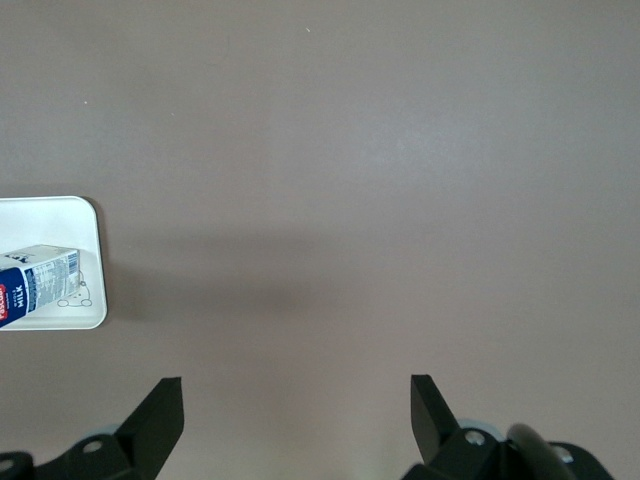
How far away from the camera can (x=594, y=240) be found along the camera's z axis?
582 mm

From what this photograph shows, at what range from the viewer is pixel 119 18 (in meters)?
0.57

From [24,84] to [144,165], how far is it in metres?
0.22

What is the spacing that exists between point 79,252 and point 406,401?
0.59m

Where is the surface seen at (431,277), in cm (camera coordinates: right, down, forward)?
(17.1, 5.6, 60.6)

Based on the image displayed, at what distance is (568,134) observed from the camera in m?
0.56

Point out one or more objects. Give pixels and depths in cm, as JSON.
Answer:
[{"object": "milk", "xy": [40, 281], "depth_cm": 54.5}]

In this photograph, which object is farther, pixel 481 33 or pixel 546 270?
pixel 546 270

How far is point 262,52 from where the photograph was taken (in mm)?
569

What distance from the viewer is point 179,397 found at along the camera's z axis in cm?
14.9

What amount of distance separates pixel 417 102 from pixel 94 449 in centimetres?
56.9

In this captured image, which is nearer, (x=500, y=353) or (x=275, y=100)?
(x=275, y=100)

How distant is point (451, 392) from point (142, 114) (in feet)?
2.17

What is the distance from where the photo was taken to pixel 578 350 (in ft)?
2.00

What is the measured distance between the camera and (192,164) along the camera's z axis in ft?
1.97

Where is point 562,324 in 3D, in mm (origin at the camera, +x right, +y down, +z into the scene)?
(378, 131, 605)

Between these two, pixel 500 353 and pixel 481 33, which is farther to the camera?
pixel 500 353

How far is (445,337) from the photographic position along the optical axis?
619 millimetres
